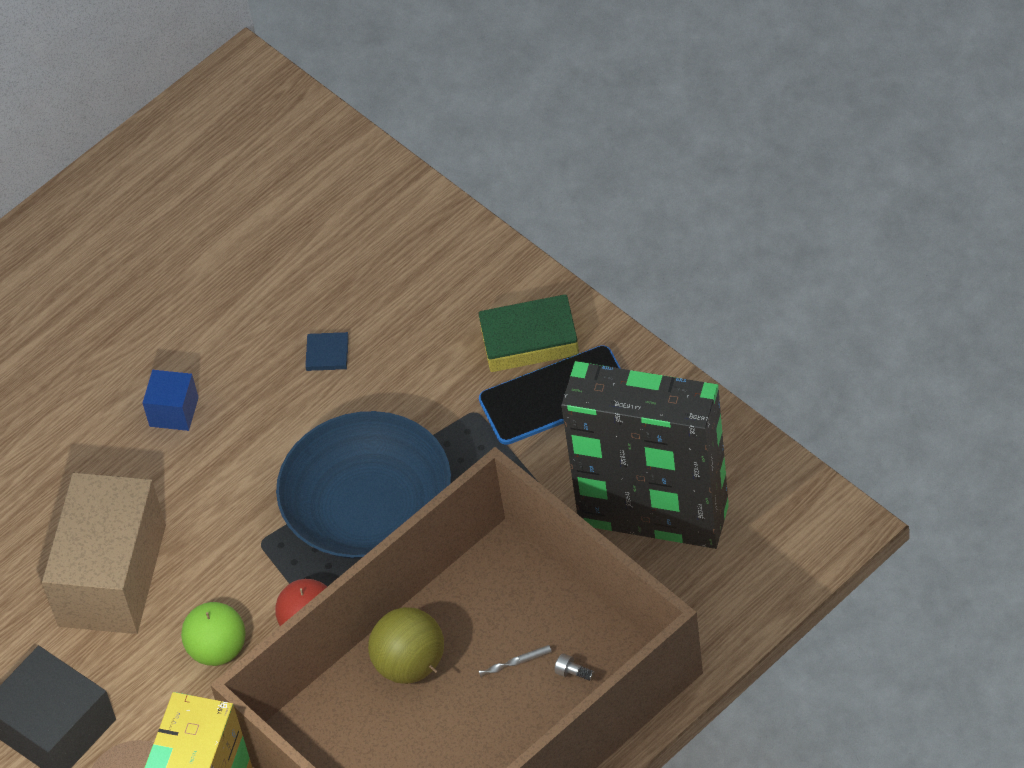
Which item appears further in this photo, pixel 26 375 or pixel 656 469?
pixel 26 375

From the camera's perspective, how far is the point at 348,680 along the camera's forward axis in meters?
3.971

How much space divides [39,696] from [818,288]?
1.606 meters

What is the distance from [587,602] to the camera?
3999 mm

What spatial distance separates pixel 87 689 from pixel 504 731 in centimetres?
43.5

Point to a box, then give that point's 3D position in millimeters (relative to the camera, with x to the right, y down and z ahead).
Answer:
[104,553], at (-430, 179, 3990)

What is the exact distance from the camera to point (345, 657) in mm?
3988

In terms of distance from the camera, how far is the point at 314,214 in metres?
4.344

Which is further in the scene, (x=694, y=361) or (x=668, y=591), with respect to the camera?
(x=694, y=361)

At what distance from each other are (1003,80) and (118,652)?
1.876 meters

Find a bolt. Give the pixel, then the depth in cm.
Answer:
(572, 668), 393.4 cm

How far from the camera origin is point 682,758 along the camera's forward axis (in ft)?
15.634

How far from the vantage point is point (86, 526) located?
4012 mm

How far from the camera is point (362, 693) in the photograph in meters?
3.960

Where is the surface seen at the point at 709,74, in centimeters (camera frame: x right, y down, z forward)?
(28.3, -44.3, 541.0)

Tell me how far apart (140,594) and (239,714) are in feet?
0.847

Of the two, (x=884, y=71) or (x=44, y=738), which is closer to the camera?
(x=44, y=738)

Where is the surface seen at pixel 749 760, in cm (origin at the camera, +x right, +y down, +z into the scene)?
(29.9, 47.3, 475.4)

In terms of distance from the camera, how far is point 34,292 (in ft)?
14.161
